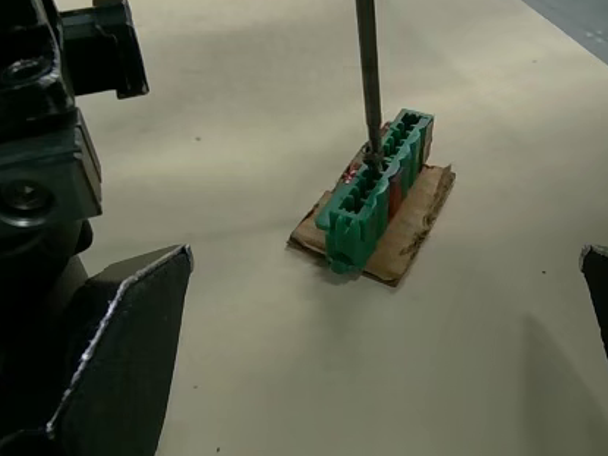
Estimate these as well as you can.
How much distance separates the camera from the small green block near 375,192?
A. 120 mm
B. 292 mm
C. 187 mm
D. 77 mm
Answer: A. 120 mm
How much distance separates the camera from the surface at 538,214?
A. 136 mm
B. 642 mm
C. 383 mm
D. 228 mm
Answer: A. 136 mm
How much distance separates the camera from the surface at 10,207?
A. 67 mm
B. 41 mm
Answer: A. 67 mm
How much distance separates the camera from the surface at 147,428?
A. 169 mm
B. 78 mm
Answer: B. 78 mm
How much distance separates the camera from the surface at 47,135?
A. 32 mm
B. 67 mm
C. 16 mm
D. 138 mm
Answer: B. 67 mm
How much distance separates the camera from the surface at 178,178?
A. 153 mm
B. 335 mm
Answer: A. 153 mm
